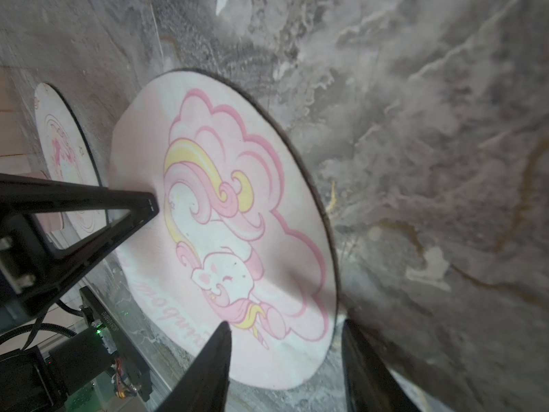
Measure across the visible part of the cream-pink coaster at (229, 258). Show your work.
Real span ≈ 17.9 cm
Edges: (158, 77), (277, 388)
Span in the image = √((277 - 158)² + (388 - 77)²) = 333 px
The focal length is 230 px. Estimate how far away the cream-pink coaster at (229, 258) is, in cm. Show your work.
Distance = focal length × real span / span in the image = 230 × 17.9 / 333 = 12.4 cm
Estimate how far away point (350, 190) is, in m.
0.08
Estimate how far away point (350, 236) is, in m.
0.09
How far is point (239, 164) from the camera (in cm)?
10.7
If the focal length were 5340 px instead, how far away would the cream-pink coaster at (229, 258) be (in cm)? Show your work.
Distance = focal length × real span / span in the image = 5340 × 17.9 / 333 = 287.0 cm
